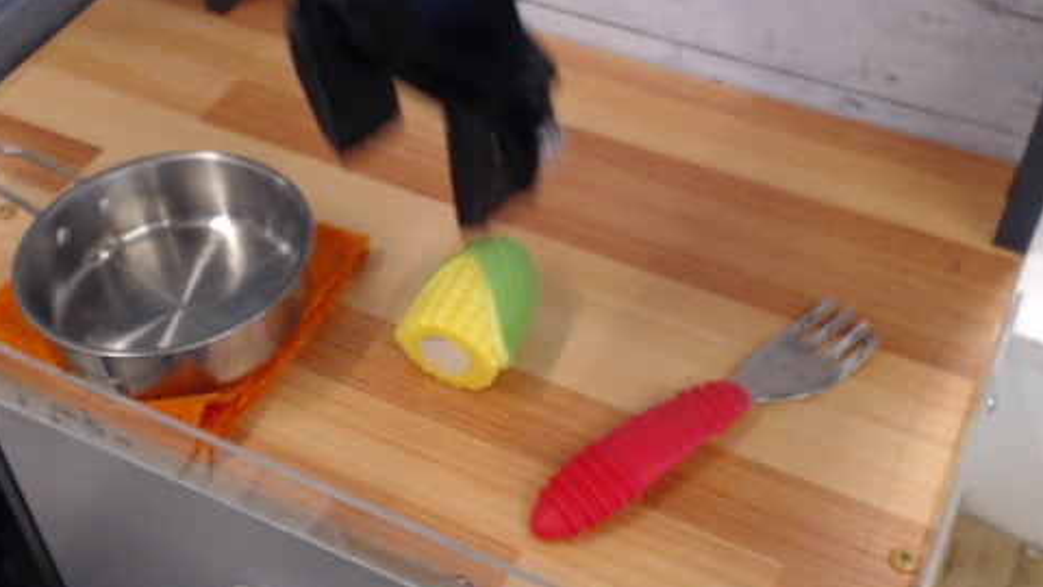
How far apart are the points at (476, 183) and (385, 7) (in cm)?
5.4
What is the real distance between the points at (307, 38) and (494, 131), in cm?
6.8
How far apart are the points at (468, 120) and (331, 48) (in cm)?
5.8
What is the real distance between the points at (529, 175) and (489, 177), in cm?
3.0
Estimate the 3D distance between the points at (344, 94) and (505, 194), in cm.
5.9
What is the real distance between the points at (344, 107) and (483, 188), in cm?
6.3
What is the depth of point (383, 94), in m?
0.416
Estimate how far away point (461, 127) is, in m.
0.351
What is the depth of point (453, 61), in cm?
34.4
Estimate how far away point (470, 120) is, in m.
0.349
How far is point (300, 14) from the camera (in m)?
0.383
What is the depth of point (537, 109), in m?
0.345
